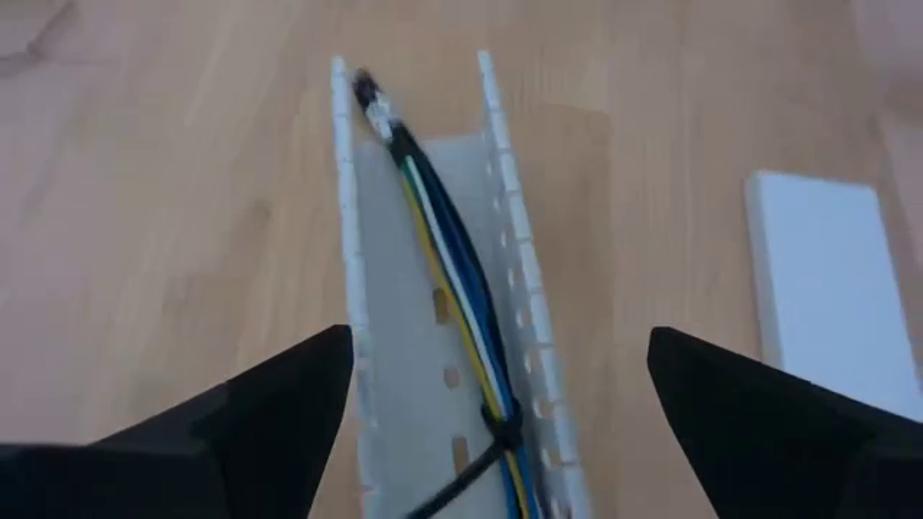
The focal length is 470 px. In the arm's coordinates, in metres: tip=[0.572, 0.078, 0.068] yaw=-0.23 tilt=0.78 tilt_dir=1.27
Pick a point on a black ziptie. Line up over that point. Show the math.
Black ziptie: at (499, 430)
Spot straight below the gripper: (486, 383)
Gap right in the image ≈ 0.005 m
Gap up in the image ≈ -0.015 m
Image right, in the arm's axes = (cos(yaw), sin(yaw)) = (cos(-0.23), sin(-0.23)) = (0.974, -0.228)
Image up, in the arm's axes = (-sin(yaw), cos(yaw)) = (0.228, 0.974)
Move = gap right · image right + gap up · image up = 0.005 · (0.974, -0.228) + (-0.015) · (0.228, 0.974) = (0.001, -0.016) m
New position = tip + move = (0.572, 0.078) + (0.001, -0.016) = (0.573, 0.062) m
Length of the move = √(0.001² + (-0.016)²) = 0.016 m
Lined up to begin with (within 0.02 m)? 0.016 < 0.02, so yes
